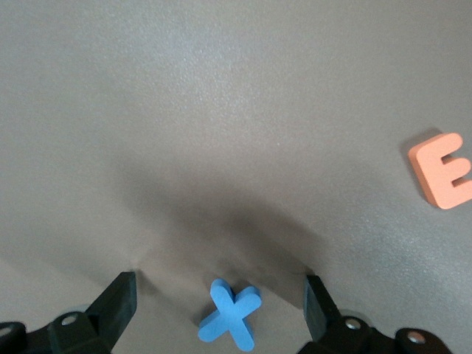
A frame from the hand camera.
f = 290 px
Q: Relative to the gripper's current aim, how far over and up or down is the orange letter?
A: 0.101 m to the right, then 0.068 m up
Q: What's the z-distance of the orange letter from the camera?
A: 0.127 m
